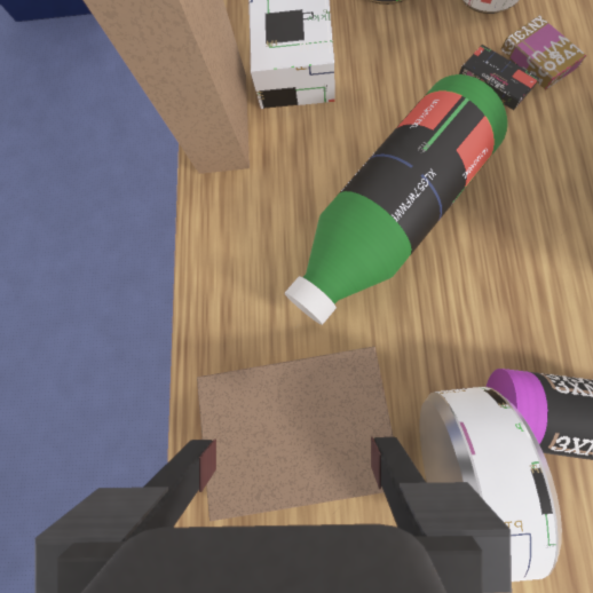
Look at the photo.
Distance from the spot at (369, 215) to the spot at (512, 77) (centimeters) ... 18 centimetres
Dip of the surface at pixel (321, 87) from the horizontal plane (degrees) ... 90°
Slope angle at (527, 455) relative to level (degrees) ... 24°
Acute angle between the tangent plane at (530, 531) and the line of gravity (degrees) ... 75°
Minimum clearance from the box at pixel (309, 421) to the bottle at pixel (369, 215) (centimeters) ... 2 centimetres
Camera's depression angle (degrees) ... 74°
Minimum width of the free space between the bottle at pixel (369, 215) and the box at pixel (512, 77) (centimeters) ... 6 centimetres
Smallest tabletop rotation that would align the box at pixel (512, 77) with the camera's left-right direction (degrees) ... 42°
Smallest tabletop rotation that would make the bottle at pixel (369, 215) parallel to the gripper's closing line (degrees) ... 50°
